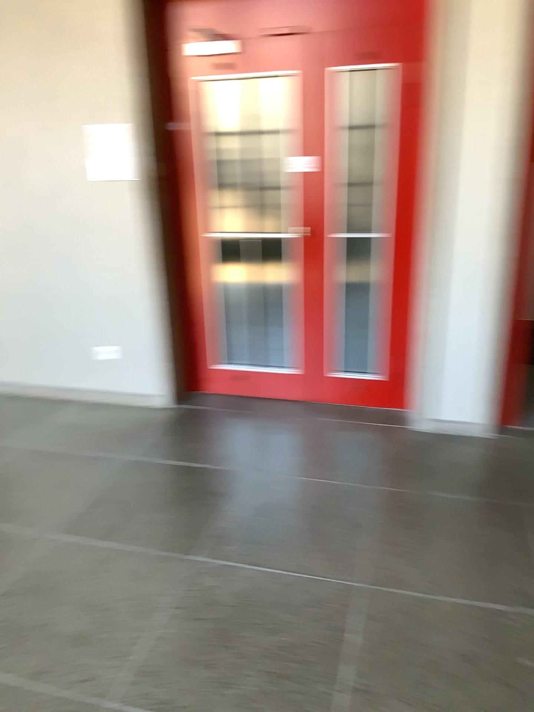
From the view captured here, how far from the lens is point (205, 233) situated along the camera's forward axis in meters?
3.57

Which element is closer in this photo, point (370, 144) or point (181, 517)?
point (181, 517)

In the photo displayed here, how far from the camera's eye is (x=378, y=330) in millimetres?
3510

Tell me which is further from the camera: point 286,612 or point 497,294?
point 497,294

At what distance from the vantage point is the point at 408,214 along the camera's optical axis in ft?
10.1

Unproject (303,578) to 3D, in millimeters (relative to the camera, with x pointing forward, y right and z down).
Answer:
(2248, 142, 875)

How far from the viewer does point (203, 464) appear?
3100 mm

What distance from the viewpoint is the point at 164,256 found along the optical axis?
12.0ft

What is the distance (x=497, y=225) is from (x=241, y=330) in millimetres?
1656

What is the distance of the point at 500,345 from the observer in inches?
122

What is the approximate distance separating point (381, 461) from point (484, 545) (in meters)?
0.75

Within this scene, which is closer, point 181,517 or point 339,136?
point 181,517

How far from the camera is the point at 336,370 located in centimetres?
373

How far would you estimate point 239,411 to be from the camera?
3713 millimetres

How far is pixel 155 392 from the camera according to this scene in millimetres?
3930

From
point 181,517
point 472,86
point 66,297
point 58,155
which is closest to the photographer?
point 181,517

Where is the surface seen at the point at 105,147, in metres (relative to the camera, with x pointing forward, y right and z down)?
(3.35, -0.91, -1.14)

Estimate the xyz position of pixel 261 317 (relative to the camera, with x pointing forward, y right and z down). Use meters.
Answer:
(3.78, -0.03, -0.20)

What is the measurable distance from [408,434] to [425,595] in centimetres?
129

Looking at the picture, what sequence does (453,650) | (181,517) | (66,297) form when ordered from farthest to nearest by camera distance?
(66,297), (181,517), (453,650)

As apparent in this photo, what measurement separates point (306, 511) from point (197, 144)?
213cm

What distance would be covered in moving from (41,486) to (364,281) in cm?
208

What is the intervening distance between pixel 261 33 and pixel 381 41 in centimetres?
64
